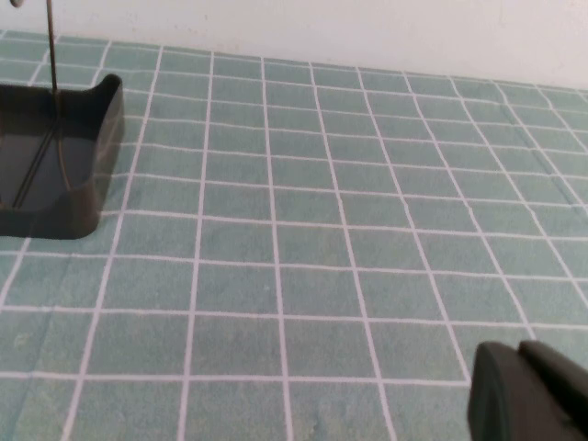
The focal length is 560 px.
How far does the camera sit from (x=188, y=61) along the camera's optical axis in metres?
0.52

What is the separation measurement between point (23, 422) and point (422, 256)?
0.24 metres

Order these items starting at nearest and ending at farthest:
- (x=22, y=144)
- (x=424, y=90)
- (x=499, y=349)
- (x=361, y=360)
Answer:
(x=499, y=349) < (x=361, y=360) < (x=22, y=144) < (x=424, y=90)

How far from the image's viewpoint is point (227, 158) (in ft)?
1.35

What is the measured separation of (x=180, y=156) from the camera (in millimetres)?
405

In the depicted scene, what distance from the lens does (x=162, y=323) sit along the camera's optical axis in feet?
0.95

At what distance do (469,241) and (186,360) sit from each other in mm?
209

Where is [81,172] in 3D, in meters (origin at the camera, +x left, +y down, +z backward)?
(0.142, -0.041, -0.379)

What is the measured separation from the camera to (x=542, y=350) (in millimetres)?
109

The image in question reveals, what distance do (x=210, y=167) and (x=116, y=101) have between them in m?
0.08

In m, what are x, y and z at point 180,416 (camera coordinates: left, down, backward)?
(0.051, 0.084, -0.255)

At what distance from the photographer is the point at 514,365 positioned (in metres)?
0.10

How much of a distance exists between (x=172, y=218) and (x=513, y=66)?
1.344ft

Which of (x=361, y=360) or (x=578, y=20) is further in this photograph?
(x=578, y=20)

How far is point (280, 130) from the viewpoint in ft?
1.48

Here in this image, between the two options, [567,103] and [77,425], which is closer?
[77,425]

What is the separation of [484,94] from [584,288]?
25.8 centimetres

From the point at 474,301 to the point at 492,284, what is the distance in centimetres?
2.3

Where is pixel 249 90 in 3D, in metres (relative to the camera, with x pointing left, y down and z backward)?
(0.038, -0.126, -0.494)

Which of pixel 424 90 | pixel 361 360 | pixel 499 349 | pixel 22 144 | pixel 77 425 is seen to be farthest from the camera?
pixel 424 90

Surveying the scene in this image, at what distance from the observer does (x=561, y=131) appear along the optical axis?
1.692 ft

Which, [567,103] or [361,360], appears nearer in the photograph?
[361,360]

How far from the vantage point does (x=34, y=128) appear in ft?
1.34
